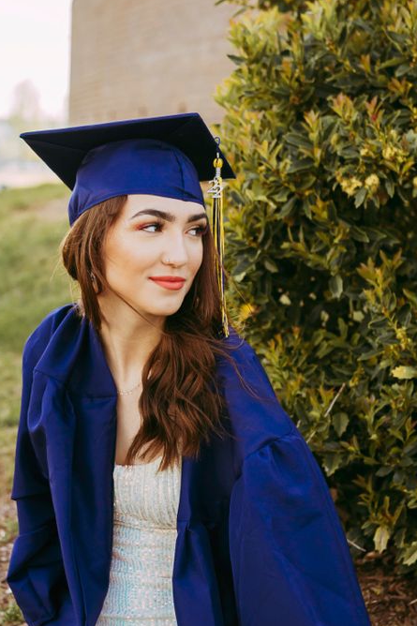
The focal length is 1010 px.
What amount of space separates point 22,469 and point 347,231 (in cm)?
110

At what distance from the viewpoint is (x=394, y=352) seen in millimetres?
2736

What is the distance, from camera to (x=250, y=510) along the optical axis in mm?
2064

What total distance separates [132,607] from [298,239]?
3.86 feet

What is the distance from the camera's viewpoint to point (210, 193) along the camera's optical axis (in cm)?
247

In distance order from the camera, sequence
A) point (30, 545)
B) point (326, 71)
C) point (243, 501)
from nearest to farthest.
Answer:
point (243, 501) → point (30, 545) → point (326, 71)

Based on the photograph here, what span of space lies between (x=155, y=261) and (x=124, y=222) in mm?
114

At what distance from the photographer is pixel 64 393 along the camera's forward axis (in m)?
2.40

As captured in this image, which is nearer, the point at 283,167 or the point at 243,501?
the point at 243,501

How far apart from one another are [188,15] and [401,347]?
32.0ft

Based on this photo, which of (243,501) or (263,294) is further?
(263,294)

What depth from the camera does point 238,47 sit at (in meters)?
3.05

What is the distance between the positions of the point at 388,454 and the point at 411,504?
156 mm

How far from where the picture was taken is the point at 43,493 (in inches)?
100

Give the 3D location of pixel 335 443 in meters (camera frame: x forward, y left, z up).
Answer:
(2.94, -0.37, -0.38)

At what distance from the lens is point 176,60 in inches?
473

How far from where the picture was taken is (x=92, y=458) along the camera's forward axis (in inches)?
92.3

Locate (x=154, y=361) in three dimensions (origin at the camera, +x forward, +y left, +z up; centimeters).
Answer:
(240, 13, -11)

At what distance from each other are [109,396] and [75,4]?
13.6m

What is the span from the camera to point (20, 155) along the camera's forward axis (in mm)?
36222

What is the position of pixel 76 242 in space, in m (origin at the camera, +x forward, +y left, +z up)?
(2.37, 0.31, 0.17)

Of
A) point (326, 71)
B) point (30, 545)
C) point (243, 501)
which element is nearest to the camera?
point (243, 501)

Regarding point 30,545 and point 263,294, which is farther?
point 263,294
